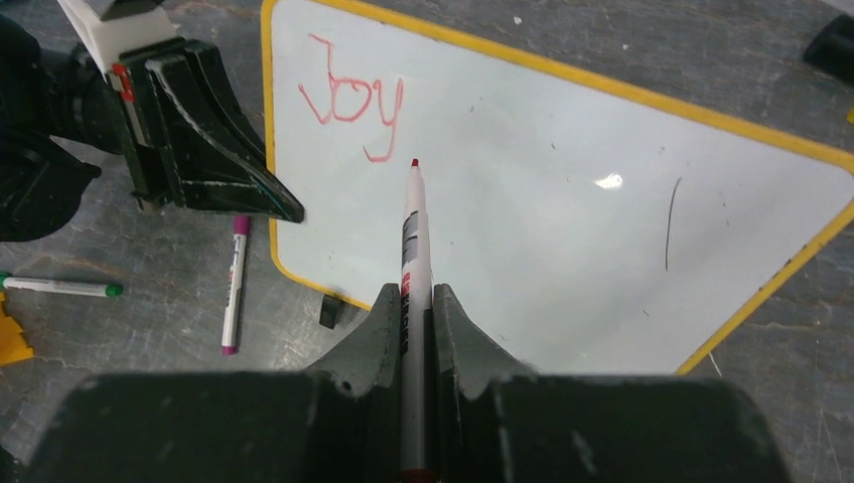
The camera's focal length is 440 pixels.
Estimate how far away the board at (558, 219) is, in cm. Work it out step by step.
Real span ~ 29.9 cm
Opposite edges: (267, 128), (776, 287)
Span in the image = sqrt((776 - 267)**2 + (287 - 128)**2) = 533 px
Distance = focal length * real span / span in the image = 440 * 29.9 / 533 = 24.7 cm
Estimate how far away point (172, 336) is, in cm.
36.6
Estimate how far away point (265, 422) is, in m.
0.03
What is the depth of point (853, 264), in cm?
34.2
